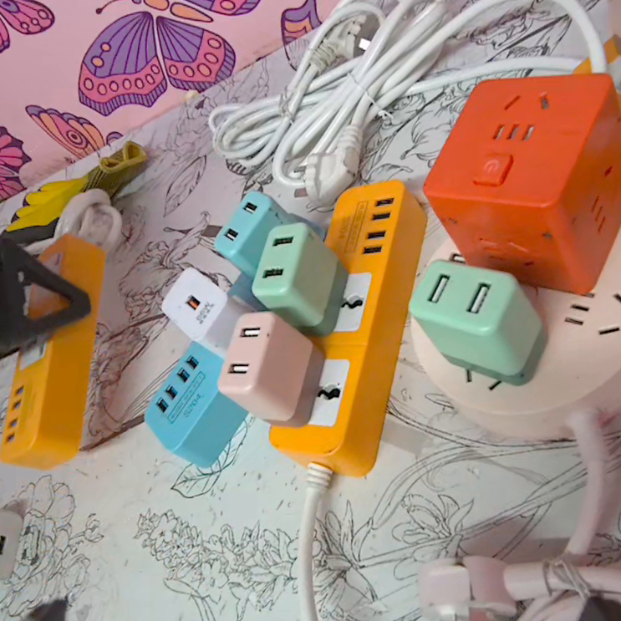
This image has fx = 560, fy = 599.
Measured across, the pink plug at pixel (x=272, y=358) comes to 4.9 cm.
